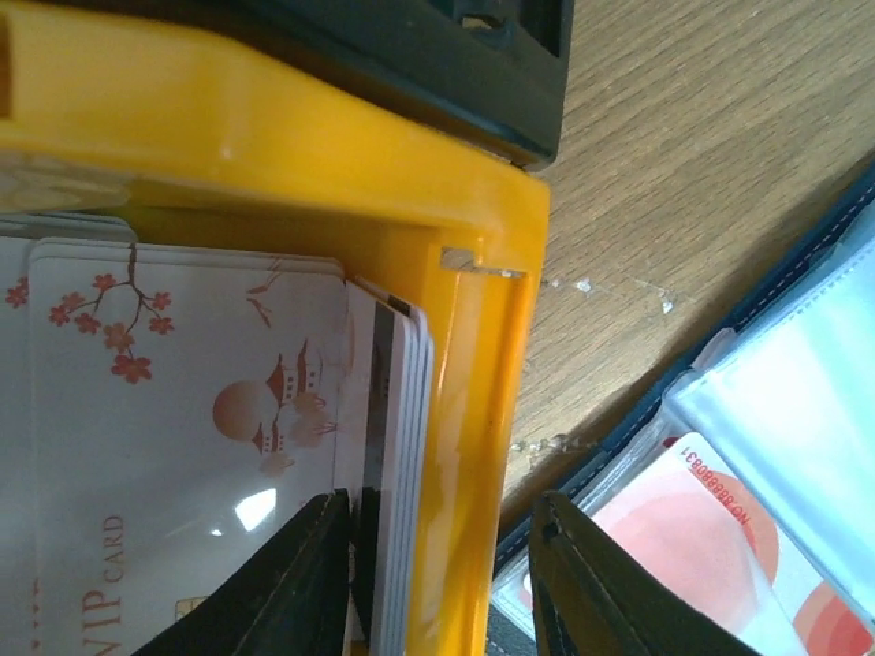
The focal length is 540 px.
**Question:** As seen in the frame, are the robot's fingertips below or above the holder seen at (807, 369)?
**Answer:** Below

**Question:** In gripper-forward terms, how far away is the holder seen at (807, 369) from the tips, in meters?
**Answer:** Around 0.035 m

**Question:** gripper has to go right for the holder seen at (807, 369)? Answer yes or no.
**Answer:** Yes

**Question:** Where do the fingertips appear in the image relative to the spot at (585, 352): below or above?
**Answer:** Below

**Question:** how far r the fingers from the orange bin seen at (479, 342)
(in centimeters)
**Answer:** Around 3.5 cm

